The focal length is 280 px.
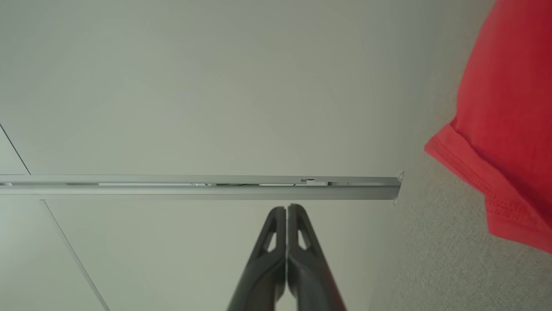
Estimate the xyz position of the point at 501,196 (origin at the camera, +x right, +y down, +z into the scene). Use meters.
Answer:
(0.108, 0.019, 0.129)

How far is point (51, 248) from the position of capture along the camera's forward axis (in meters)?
0.916

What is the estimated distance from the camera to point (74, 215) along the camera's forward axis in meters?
0.838

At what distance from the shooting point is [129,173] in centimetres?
77.5

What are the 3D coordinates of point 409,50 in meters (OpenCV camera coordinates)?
(0.274, -0.214, 0.596)

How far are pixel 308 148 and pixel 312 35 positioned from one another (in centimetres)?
25.1

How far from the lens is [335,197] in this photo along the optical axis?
30.57 inches

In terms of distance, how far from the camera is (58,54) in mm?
633

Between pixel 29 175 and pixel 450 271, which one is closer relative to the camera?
pixel 450 271

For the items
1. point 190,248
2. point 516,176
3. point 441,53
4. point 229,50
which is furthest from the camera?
point 190,248

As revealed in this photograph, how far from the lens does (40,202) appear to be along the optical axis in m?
0.827

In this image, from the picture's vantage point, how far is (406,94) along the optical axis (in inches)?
25.15

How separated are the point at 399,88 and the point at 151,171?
64.9cm

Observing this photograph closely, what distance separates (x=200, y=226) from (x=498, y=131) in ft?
2.645

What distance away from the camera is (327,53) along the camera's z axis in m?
0.606

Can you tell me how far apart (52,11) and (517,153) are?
0.781 metres

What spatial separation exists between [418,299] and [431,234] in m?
0.087

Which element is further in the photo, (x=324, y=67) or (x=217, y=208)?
(x=217, y=208)

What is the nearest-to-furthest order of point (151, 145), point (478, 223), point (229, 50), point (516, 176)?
point (516, 176) → point (478, 223) → point (229, 50) → point (151, 145)

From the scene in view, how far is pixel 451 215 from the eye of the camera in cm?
26.4

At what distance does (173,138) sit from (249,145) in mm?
186

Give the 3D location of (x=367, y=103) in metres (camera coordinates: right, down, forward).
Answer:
(0.207, -0.118, 0.651)
